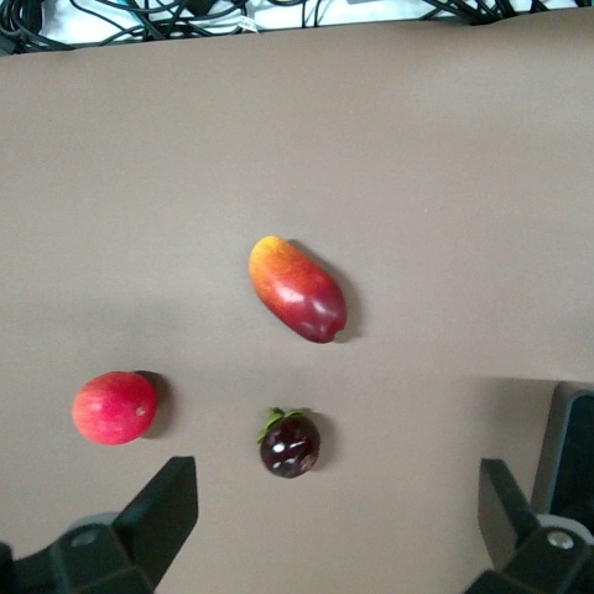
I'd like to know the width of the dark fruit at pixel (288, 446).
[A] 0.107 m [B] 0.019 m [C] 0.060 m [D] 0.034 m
[C]

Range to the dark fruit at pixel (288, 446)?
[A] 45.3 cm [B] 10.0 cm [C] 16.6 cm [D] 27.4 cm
[A]

